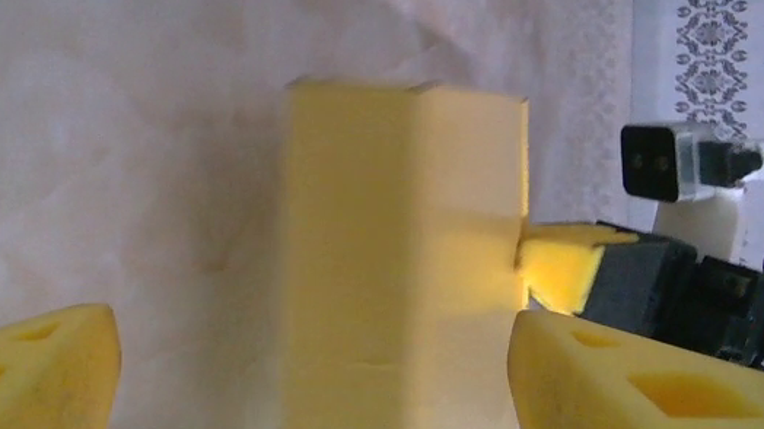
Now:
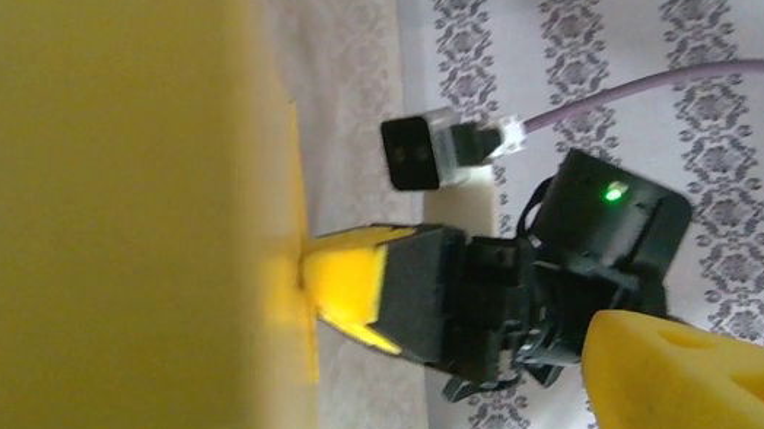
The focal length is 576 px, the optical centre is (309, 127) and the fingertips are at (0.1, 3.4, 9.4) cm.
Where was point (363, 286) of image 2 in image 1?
[574, 279]
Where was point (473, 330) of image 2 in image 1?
[683, 339]
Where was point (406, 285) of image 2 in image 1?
[618, 287]
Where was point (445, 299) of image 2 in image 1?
[659, 309]
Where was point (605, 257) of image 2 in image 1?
out of view
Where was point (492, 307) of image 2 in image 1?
[711, 330]
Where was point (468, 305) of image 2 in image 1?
[684, 322]
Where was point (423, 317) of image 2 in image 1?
[632, 319]
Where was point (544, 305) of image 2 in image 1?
out of view
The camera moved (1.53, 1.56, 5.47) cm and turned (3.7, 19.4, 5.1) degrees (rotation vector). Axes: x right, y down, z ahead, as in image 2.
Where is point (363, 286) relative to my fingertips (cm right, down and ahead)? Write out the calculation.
Same point in image 1: (574, 279)
Lens distortion: small, but the point shifts too little to triangulate reliably
Depth ≈ 24.0 cm
Right of the camera = (x - centre x) × depth / focal length = (363 - 309) × 24.0 / 576 = 2.2 cm
Down from the camera = (y - centre y) × depth / focal length = (286 - 127) × 24.0 / 576 = 6.6 cm
Offset = (right, down, depth) - fingertips = (2.2, 6.6, 24.0) - (0.1, 3.4, 9.4) = (2.1, 3.2, 14.6) cm
Between the fingers? no
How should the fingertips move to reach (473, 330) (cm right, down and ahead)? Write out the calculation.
Same point in image 1: (683, 339)
Lens distortion: small
Without the rotation = (683, 339) rotated by (-3.7, -19.4, -5.1) degrees = (469, 326)
Disparity in x = 469 - 473 = -4 px, too small to triangulate
Depth ≈ 26.0 cm
Right of the camera = (x - centre x) × depth / focal length = (473 - 309) × 26.0 / 576 = 7.4 cm
Down from the camera = (y - centre y) × depth / focal length = (330 - 127) × 26.0 / 576 = 9.2 cm
Offset = (right, down, depth) - fingertips = (7.4, 9.2, 26.0) - (0.1, 3.4, 9.4) = (7.3, 5.8, 16.6) cm
Between the fingers? no
